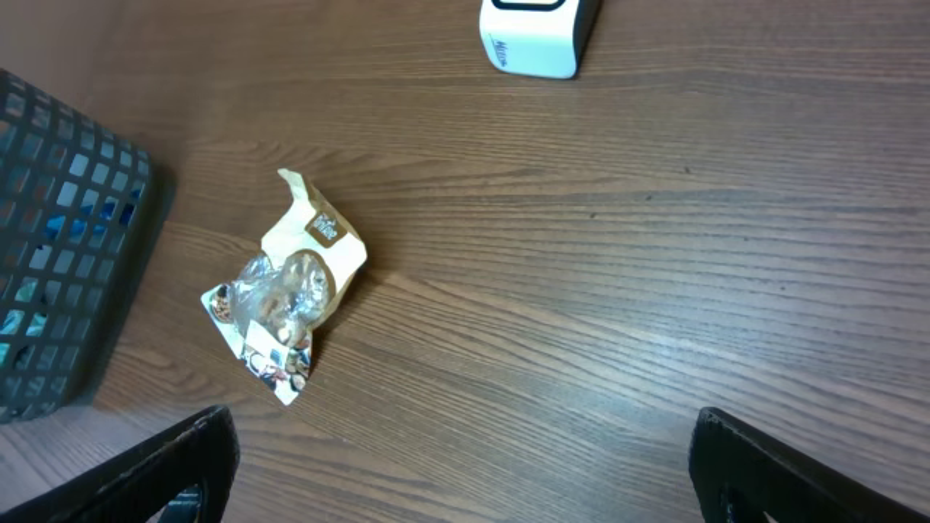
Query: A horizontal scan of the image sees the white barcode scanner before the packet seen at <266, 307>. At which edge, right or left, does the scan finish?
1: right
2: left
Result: 2
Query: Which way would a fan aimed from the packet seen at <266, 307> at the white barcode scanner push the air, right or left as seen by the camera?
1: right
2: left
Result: 1
